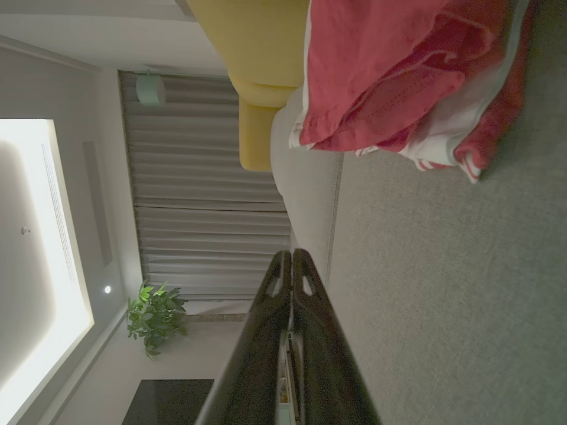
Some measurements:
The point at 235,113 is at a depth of 3539 mm.
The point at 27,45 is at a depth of 2200 mm.
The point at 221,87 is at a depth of 3451 mm.
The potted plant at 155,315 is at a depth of 3216 mm.
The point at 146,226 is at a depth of 3820 mm.
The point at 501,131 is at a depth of 125 mm.
